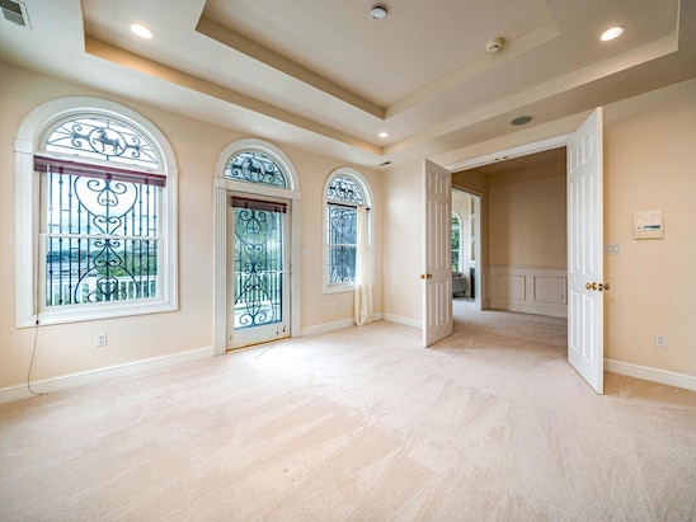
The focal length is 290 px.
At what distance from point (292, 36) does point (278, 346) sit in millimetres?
3326

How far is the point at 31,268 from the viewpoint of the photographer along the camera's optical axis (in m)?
2.61

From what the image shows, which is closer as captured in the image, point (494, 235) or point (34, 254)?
point (34, 254)

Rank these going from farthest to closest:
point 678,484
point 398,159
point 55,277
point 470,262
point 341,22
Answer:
point 470,262
point 398,159
point 55,277
point 341,22
point 678,484

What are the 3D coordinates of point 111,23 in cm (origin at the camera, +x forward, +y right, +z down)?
(225, -174, -176)

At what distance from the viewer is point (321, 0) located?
2107 mm

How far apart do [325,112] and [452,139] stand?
1.68 metres

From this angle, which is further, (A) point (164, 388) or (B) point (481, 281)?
(B) point (481, 281)

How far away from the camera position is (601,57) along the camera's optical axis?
2328 millimetres

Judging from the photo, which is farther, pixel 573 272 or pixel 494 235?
pixel 494 235

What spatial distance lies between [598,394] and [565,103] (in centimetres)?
275

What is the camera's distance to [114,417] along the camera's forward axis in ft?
7.33

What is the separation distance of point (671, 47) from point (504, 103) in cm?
121

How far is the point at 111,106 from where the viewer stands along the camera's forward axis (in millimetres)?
2894

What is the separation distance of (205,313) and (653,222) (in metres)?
4.69

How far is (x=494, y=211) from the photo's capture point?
632cm

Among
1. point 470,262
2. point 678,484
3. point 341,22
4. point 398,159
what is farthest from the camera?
point 470,262

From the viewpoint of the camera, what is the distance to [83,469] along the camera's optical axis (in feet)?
5.60

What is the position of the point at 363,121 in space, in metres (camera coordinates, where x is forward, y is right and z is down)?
(3.64, 0.22, -1.77)

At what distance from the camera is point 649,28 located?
2.02 meters

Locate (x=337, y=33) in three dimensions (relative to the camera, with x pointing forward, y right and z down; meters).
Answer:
(2.42, -0.08, -1.90)

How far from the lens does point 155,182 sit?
315 centimetres

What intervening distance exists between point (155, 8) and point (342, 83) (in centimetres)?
164
